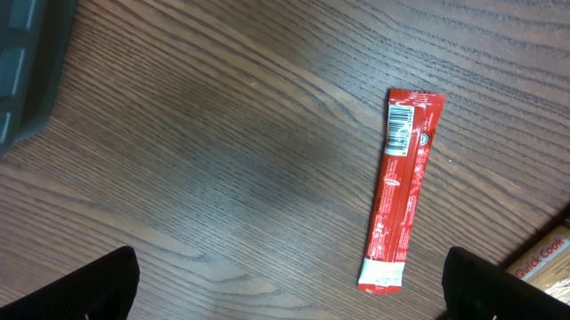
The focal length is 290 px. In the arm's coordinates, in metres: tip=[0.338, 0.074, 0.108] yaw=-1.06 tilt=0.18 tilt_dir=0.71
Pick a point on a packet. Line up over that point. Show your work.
Packet: pixel (402, 192)
Spot straight below the gripper: (290, 163)
Error right in the image ~ 0.078 m
Error up in the image ~ -0.016 m
Image right, in the arm's axes = (cos(yaw), sin(yaw)) = (cos(-1.06), sin(-1.06)) = (0.489, -0.872)
Image up, in the arm's axes = (-sin(yaw), cos(yaw)) = (0.872, 0.489)
Move = error right * image right + error up * image up = 0.078 * (0.489, -0.872) + (-0.016) * (0.872, 0.489) = (0.024, -0.076) m
New position = tip + move = (0.338, 0.074) + (0.024, -0.076) = (0.362, -0.002) m
Length of the move = sqrt(0.024**2 + (-0.076)**2) = 0.080 m
Lined up before the move (within 0.02 m)? 0.080 >= 0.02, so no
